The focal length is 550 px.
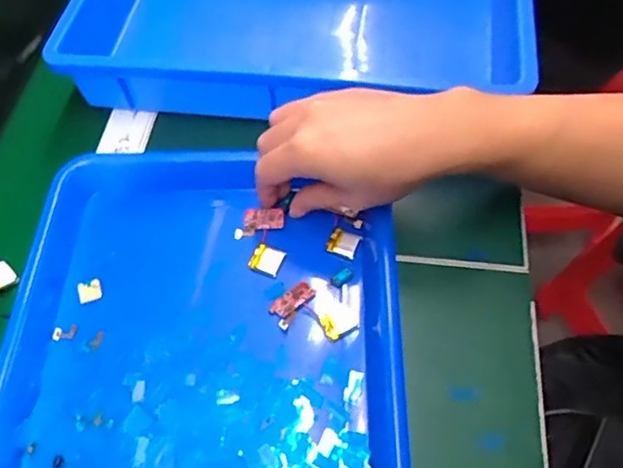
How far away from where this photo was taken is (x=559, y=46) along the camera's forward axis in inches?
32.06

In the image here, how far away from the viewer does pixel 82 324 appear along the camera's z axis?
366 mm

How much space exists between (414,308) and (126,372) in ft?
0.65

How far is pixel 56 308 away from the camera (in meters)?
0.37

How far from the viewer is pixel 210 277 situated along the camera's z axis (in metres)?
0.39

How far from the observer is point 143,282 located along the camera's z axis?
1.277 feet

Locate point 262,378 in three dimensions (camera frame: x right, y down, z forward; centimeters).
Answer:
(-3.2, 9.2, 34.6)

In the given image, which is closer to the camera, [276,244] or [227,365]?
[227,365]

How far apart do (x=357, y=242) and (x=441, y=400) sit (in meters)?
0.12

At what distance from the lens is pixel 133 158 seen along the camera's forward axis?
16.30 inches

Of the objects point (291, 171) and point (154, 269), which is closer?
point (291, 171)

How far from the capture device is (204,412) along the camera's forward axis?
1.095 feet

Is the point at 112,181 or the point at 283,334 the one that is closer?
the point at 283,334

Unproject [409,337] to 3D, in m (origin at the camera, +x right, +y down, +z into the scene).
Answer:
(0.064, 0.068, 0.366)

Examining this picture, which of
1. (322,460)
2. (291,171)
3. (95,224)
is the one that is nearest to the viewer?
(322,460)

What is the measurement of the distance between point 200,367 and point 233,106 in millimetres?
210

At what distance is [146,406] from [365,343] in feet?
0.47

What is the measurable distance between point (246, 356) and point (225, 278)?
2.43 inches

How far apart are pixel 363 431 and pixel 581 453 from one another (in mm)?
169

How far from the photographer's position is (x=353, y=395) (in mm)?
338

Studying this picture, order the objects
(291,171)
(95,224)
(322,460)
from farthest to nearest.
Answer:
(95,224) → (291,171) → (322,460)

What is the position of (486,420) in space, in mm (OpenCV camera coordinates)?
(104, 111, 334)

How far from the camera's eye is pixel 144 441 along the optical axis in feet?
1.05
